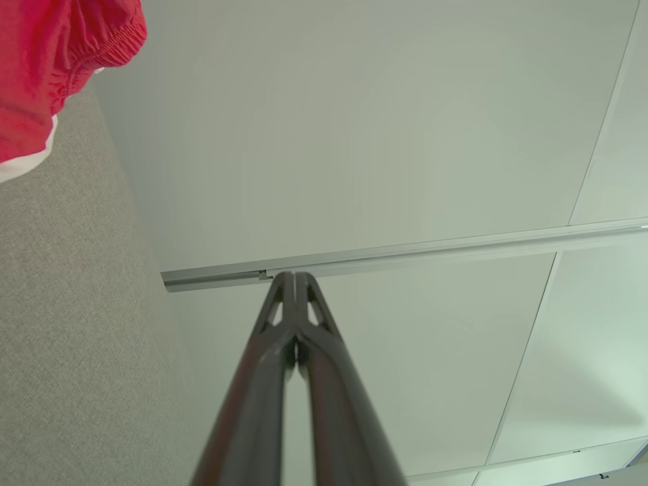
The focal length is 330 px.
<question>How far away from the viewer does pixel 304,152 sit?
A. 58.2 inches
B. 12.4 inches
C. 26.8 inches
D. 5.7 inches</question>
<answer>C.</answer>
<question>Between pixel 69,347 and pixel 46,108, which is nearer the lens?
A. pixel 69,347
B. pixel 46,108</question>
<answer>B.</answer>
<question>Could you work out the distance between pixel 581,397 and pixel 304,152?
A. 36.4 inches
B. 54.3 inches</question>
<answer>B.</answer>
